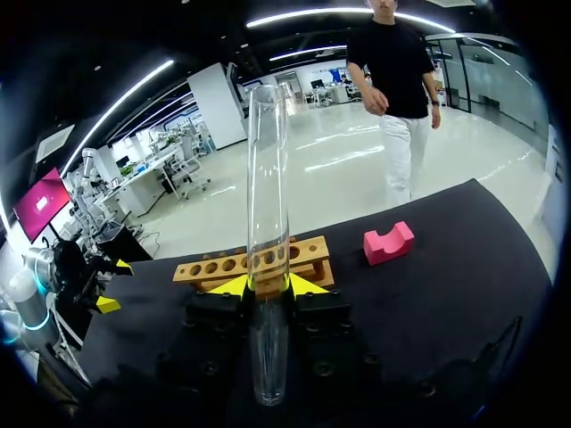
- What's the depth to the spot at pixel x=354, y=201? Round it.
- 164 cm
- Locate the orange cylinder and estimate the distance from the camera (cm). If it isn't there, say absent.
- absent
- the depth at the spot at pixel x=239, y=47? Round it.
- 310 cm
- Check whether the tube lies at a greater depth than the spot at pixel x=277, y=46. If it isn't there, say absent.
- No
